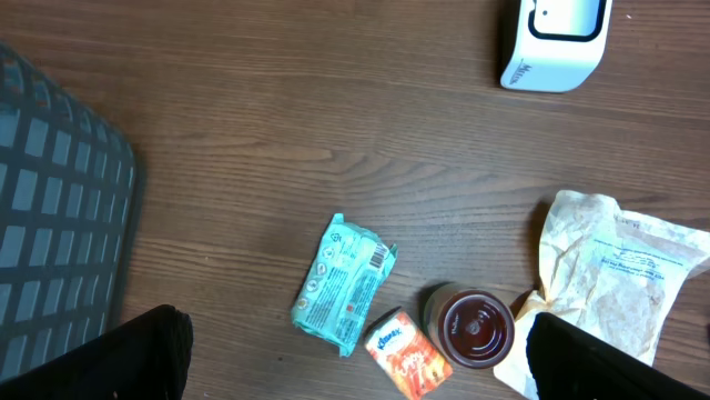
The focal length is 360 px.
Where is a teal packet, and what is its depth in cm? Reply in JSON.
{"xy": [353, 262], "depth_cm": 36.5}
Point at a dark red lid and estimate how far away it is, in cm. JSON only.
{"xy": [477, 326], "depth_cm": 29.6}
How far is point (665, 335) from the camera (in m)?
0.373
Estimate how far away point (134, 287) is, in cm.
38.3
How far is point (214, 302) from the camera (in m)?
0.380
